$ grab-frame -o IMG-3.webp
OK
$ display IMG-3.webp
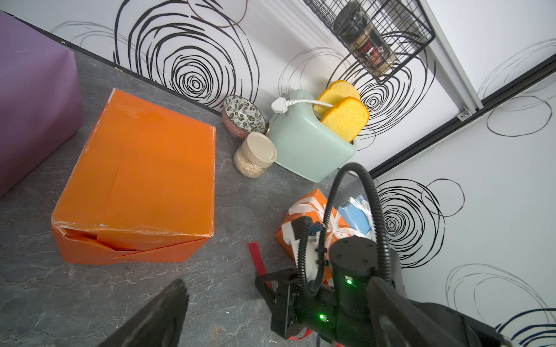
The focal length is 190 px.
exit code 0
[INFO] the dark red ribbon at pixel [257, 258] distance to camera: 37.4 cm
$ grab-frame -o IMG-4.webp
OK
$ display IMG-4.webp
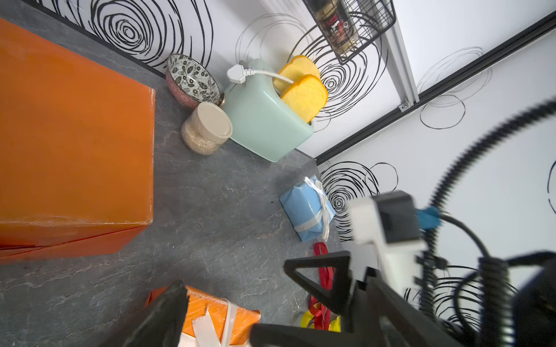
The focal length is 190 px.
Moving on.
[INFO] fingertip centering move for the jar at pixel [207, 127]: left: 12.5 cm, then up: 0.1 cm
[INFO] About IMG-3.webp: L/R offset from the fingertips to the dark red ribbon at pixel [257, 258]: left: 3.6 cm
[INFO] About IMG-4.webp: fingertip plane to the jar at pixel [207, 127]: 29.4 cm
